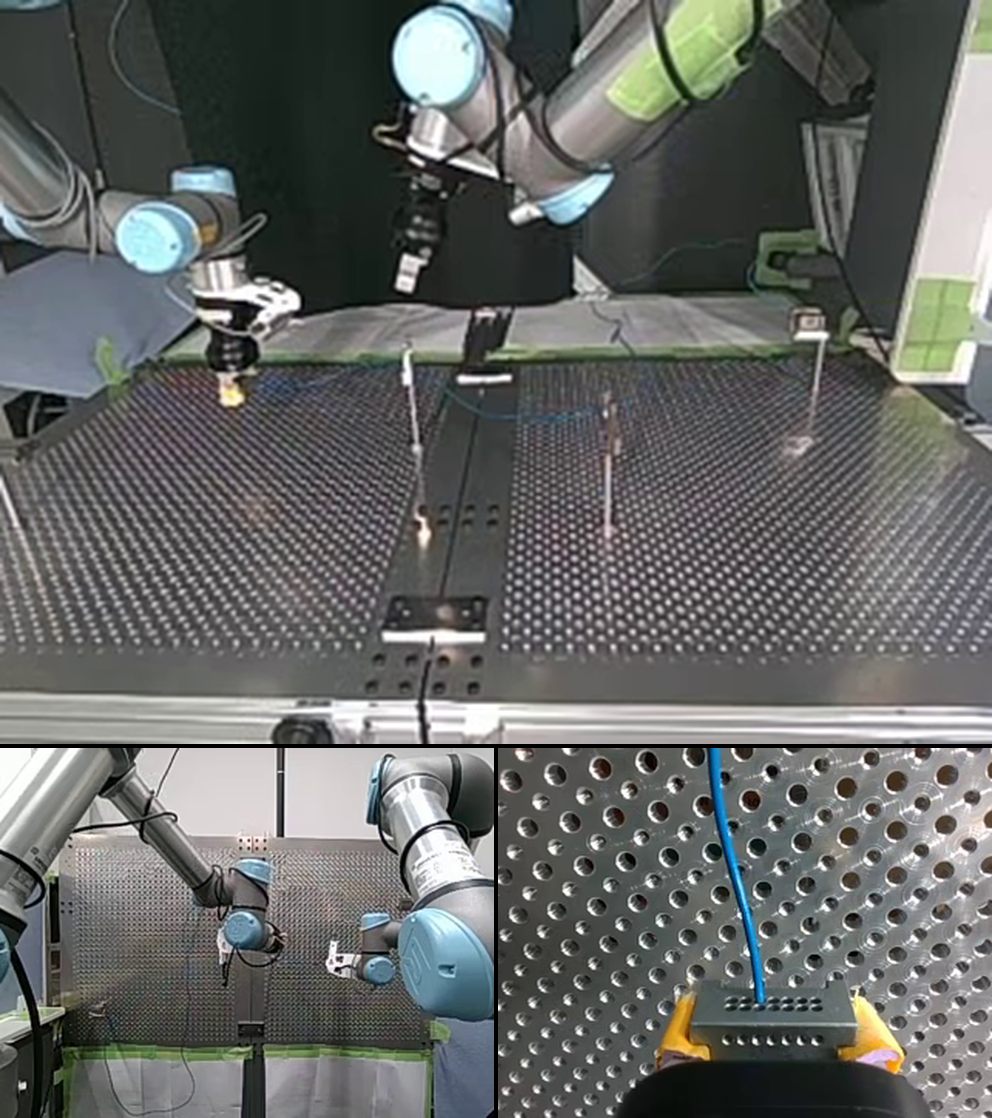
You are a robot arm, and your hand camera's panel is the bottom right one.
**Which one is more in the foreground, the connector near (775,1015) or point (954,810)?**
the connector near (775,1015)

**What distance is point (722,972) from the camera at?**
roughly 23.7 cm

**From this vantage point, how far off is point (977,982)?**
roughly 22.9 cm

**Not the pixel distance, the real one: how far is point (918,845) from the connector near (775,1015)?**
roughly 12.3 cm

**Along the viewing direction, how far away is point (921,1046)?**
roughly 24.4 cm

**Estimate depth: point (673,847).**
roughly 21.1 cm

**Please compute the straight-line distance between point (938,1017) and point (722,972).**
roughly 11.5 cm

**Taking 10 cm as the threshold, is point (938,1017) beyond it from the camera?**
yes

